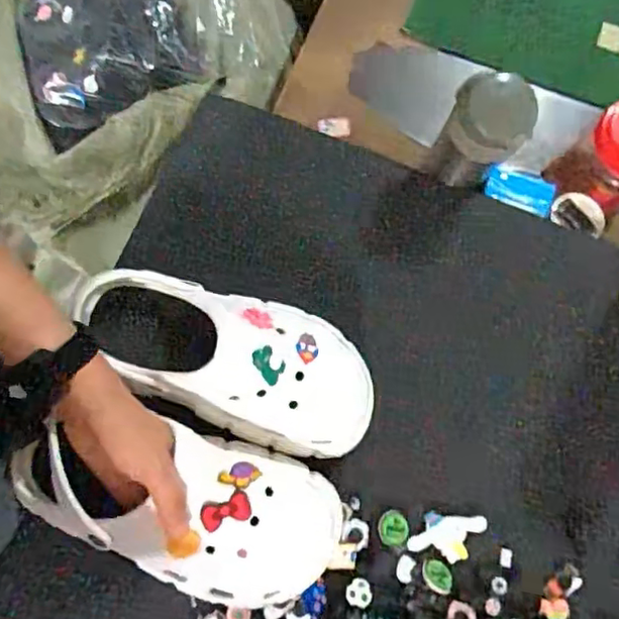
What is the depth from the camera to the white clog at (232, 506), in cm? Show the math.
Edges: (12, 455), (335, 556)
True size parallel to the image plane ≈ 24.8 cm
Size in the image = √((335 - 12)² + (556 - 455)²) = 338 px
Focal length ≈ 620 px
Depth = focal length × true size / size in the image = 620 × 24.8 / 338 = 45.5 cm
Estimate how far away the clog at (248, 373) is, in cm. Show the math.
Edges: (72, 308), (374, 408)
True size parallel to the image plane ≈ 25.3 cm
Size in the image = √((374 - 72)² + (408 - 308)²) = 318 px
Depth = focal length × true size / size in the image = 620 × 25.3 / 318 = 49.3 cm
